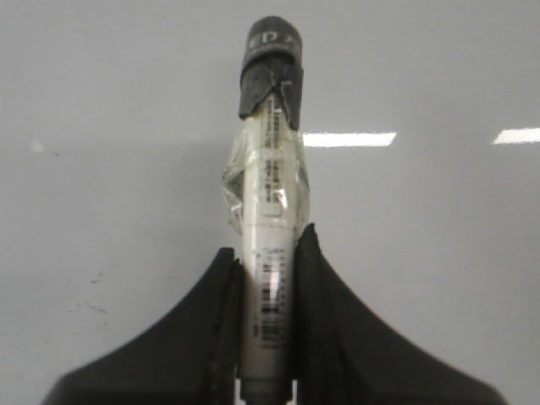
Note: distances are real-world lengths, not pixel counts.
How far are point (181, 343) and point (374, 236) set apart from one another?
153 mm

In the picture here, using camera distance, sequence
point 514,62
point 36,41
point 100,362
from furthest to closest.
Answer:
1. point 514,62
2. point 36,41
3. point 100,362

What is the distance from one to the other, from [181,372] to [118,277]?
0.491ft

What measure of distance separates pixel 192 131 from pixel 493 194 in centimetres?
15.4

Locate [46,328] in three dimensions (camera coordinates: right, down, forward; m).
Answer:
(-0.105, 0.068, 0.196)

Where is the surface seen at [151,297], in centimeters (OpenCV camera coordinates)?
(-5.7, 5.4, 19.9)

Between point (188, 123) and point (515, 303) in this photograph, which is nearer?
point (188, 123)

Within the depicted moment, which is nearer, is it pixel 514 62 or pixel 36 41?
pixel 36 41

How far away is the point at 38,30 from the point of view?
0.611ft

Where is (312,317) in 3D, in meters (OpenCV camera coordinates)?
(0.009, 0.030, 0.094)

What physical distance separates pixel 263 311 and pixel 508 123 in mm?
172

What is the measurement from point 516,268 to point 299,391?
0.545ft

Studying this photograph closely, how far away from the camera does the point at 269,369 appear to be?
0.10 m

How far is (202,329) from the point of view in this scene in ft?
0.25

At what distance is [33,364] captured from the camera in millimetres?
196

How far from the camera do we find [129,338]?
199 millimetres

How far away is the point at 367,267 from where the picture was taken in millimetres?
209

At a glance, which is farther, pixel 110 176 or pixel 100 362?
pixel 110 176

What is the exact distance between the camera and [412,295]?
0.21m

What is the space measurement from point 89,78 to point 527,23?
214 millimetres

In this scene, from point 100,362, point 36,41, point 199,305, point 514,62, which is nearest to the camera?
point 100,362

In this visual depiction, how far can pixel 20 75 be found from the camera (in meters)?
0.19

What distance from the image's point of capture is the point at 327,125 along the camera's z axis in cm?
20.2
